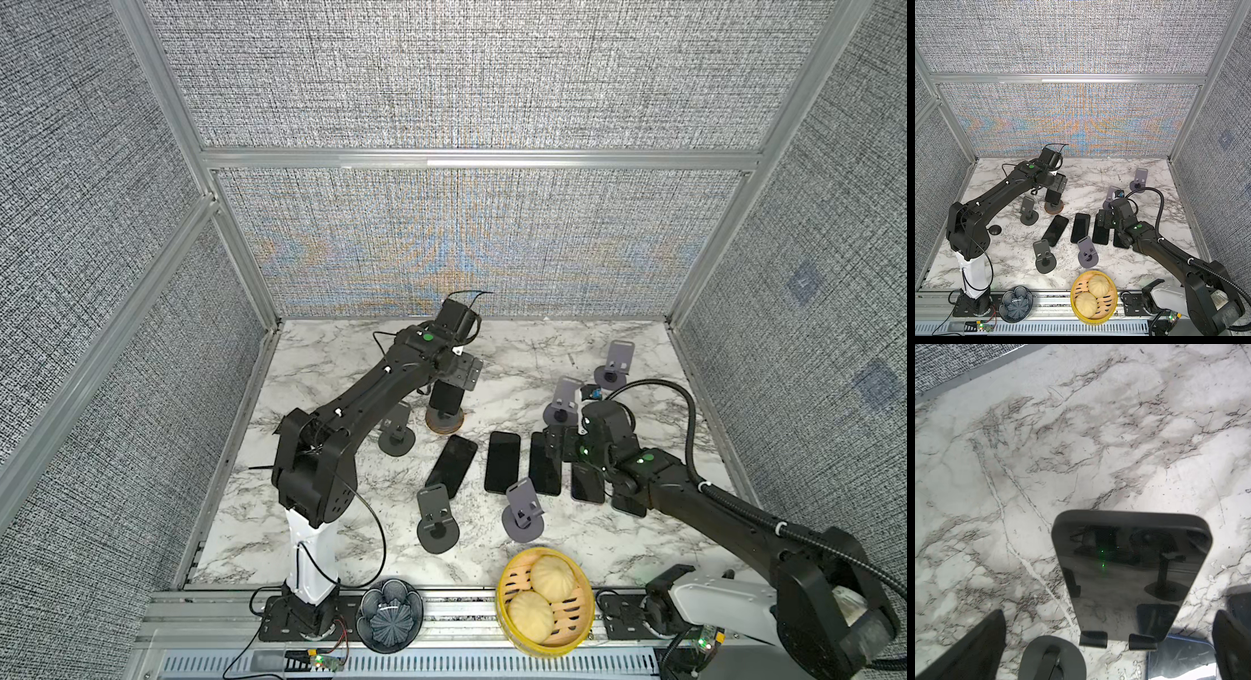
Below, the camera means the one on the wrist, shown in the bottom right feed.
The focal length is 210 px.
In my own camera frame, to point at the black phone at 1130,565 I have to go up.
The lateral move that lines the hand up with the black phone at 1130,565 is 1.2 cm right.
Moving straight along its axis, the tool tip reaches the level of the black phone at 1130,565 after 1.4 cm.
